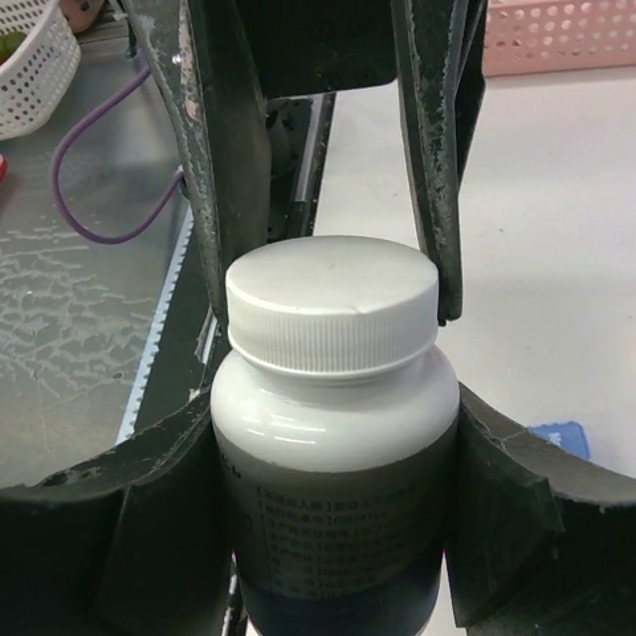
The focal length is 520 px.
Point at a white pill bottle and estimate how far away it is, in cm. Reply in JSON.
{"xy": [333, 410], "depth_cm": 8.5}
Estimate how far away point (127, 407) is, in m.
0.443
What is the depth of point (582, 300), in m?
0.409
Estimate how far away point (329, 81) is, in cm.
14.8
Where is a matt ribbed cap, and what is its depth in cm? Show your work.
Location: (333, 298)
Opposite edges: (228, 306), (436, 306)
Size in the image = 436 - 228 = 208 px
True size ≈ 3.5 cm
Depth = focal length * true size / size in the image = 520 * 3.5 / 208 = 8.8 cm
